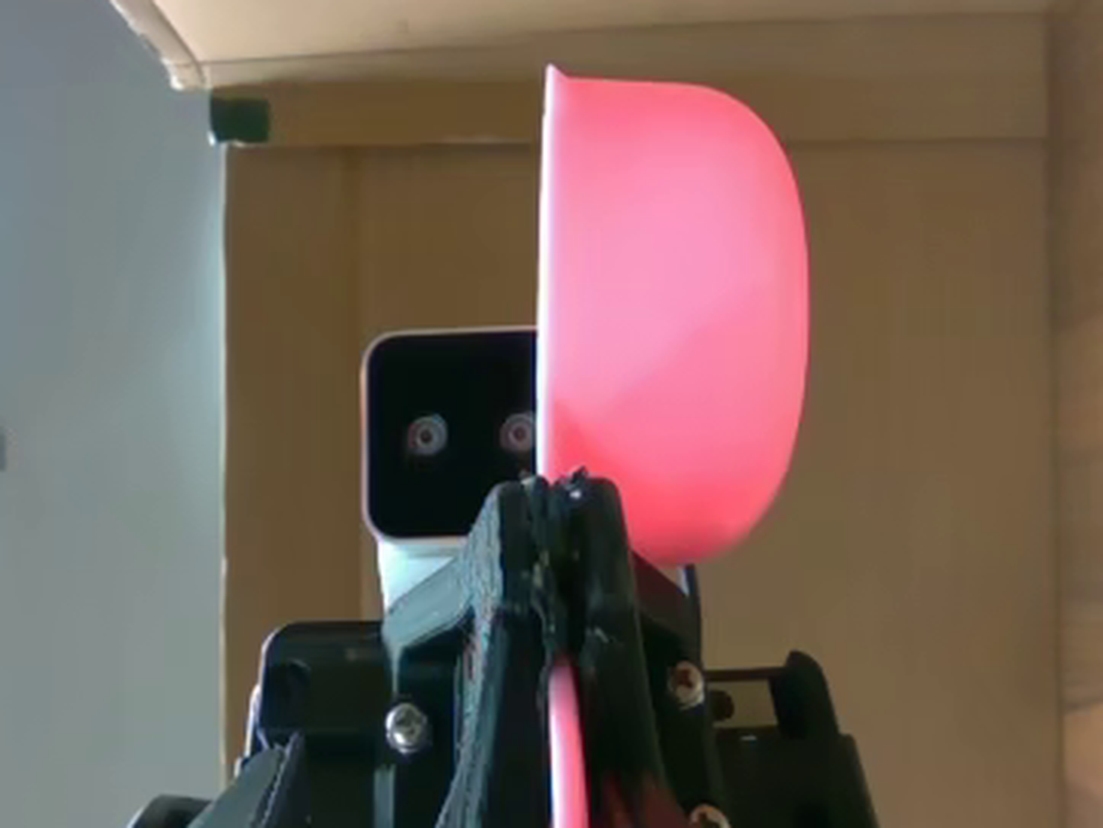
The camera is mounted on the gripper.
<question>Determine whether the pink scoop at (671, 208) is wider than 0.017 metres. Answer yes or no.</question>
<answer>yes</answer>
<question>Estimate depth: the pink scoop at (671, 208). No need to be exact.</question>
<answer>around 0.13 metres</answer>
